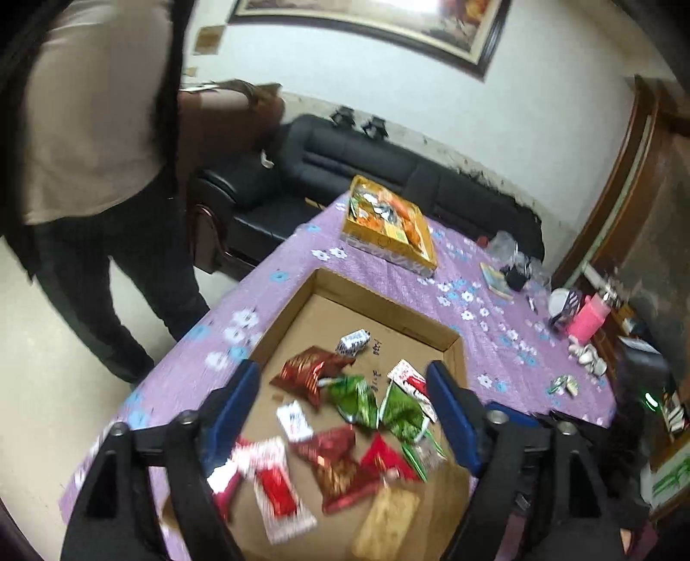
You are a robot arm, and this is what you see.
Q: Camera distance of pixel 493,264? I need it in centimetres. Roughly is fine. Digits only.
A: 64
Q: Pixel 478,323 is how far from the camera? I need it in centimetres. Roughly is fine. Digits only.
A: 40
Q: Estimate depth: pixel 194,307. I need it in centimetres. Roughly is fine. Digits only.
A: 65
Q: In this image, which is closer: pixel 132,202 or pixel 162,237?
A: pixel 132,202
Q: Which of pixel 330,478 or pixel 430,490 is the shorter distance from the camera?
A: pixel 330,478
